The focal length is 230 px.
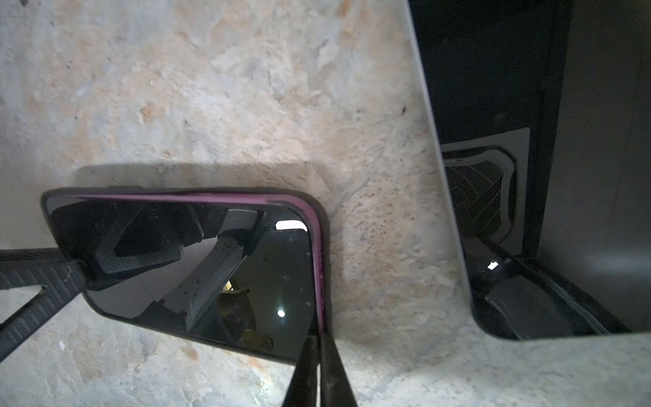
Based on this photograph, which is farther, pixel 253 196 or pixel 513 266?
pixel 253 196

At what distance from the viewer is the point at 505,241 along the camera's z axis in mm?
68

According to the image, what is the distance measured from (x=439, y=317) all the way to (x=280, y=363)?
77 millimetres

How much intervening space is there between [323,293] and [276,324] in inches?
1.11

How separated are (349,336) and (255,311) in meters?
0.044

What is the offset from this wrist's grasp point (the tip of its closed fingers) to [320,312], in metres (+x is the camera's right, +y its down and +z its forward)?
(0.004, -0.014, 0.002)

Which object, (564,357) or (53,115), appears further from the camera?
(53,115)

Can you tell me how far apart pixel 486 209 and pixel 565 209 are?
18 mm

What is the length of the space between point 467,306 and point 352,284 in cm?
4.2

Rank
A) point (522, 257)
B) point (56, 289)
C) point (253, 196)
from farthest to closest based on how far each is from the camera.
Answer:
point (56, 289) → point (253, 196) → point (522, 257)

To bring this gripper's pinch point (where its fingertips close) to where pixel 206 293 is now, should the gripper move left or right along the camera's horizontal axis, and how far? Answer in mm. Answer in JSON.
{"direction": "left", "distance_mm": 52}

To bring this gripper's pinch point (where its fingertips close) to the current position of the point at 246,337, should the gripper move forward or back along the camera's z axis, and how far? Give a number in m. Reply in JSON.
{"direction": "forward", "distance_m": 0.018}

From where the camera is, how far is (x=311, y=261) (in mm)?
91

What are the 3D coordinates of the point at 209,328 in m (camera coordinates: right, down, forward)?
(-0.054, 0.053, 0.119)

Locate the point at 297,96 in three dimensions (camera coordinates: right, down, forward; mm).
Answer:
(-6, -42, 83)

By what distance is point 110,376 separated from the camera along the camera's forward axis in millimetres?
171

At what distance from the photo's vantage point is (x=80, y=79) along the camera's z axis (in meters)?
0.110

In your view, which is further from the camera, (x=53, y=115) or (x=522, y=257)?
(x=53, y=115)

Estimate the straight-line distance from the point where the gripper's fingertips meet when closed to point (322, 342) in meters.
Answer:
0.008

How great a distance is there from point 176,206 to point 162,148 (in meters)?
0.027

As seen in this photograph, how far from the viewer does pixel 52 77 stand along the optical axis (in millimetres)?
115

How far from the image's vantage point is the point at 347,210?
0.087 meters

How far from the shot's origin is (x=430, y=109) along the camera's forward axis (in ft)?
0.213

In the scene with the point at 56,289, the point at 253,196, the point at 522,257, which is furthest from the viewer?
the point at 56,289

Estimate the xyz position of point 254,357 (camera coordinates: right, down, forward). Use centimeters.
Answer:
(-3.2, 6.8, 12.1)

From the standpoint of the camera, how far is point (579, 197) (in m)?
0.060

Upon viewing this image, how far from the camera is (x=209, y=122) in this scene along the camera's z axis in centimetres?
9.6
